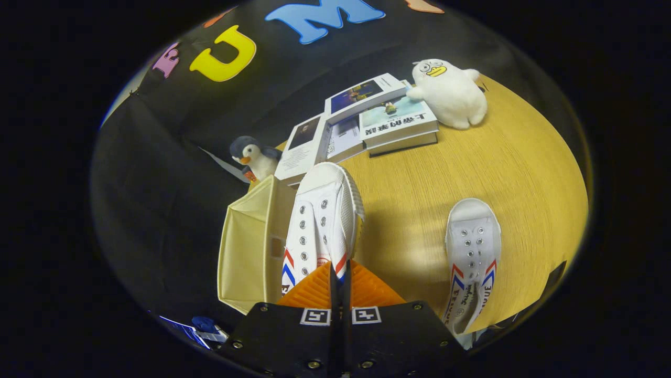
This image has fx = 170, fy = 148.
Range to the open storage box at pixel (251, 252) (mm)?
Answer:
The open storage box at pixel (251, 252) appears at a camera distance of 358 millimetres.
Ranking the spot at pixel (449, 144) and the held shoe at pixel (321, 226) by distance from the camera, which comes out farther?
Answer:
Out of the spot at pixel (449, 144) and the held shoe at pixel (321, 226), the one further from the camera is the spot at pixel (449, 144).
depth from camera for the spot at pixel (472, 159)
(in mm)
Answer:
The estimated depth of the spot at pixel (472, 159) from the camera is 258 millimetres.
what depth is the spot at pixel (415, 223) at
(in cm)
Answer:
Relative to the camera, the spot at pixel (415, 223) sits at a depth of 28.3 centimetres.
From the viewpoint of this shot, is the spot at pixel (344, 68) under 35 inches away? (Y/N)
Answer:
Y
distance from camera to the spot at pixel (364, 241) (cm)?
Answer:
The depth of the spot at pixel (364, 241) is 32.6 centimetres.
